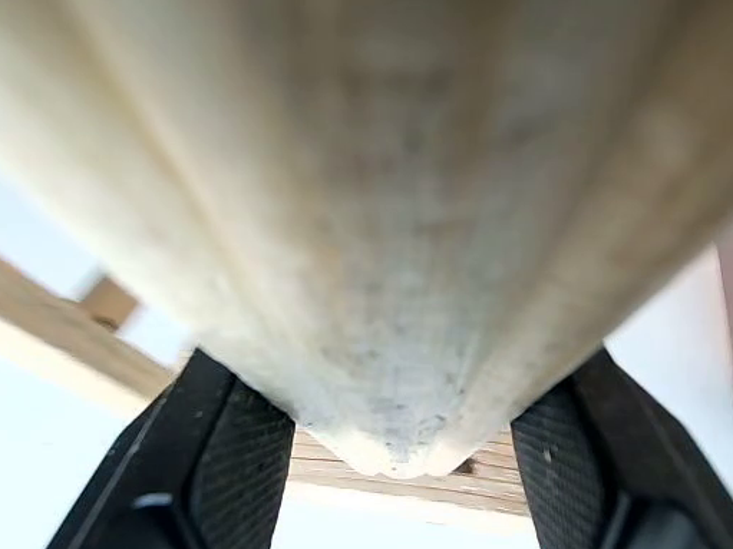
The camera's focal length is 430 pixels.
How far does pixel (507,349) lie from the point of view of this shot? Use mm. Its depth is about 60 mm.
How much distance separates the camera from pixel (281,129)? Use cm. Looks like 3.8 cm.
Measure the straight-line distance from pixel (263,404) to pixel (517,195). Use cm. Approximately 5.2 cm.
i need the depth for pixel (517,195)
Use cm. Maybe 4.1 cm.
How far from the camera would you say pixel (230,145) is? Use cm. About 4.0 cm from the camera.
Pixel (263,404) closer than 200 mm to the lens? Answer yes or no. yes
